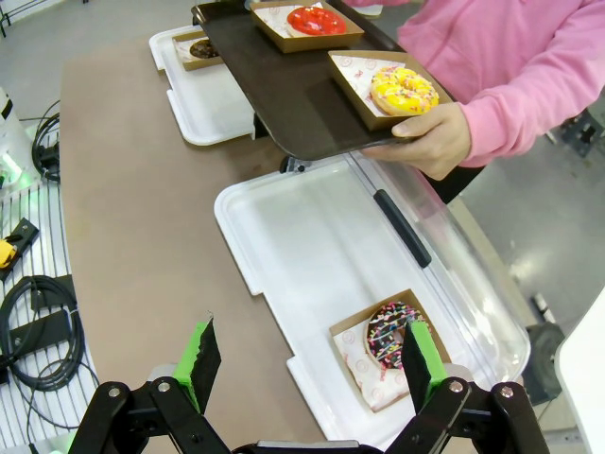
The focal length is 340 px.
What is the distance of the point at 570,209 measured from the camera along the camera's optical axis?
6.849 feet

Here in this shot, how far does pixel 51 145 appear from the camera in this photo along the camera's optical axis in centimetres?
71.9

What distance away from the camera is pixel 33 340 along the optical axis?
488 mm

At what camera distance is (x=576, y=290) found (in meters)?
1.734

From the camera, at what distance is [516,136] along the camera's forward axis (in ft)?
1.241

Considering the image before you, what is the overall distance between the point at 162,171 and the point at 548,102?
2.103 ft

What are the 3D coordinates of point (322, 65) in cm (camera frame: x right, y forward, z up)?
(2.8, 43.0, 23.2)

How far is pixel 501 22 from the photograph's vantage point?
45.5 centimetres

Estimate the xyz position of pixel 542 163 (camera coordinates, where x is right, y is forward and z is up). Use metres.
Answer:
(1.965, 2.275, 0.583)

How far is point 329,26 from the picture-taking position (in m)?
0.441

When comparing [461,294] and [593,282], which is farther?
[593,282]

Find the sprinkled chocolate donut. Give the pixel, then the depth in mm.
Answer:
(393, 336), 438 mm

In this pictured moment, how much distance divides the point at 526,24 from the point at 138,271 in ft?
2.520

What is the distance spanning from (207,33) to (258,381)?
0.507m

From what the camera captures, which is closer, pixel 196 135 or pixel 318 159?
pixel 318 159

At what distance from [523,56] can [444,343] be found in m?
0.515

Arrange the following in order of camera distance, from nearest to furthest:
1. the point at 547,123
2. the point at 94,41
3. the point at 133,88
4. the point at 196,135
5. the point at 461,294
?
the point at 547,123, the point at 461,294, the point at 196,135, the point at 133,88, the point at 94,41

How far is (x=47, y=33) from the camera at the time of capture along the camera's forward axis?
2108 mm
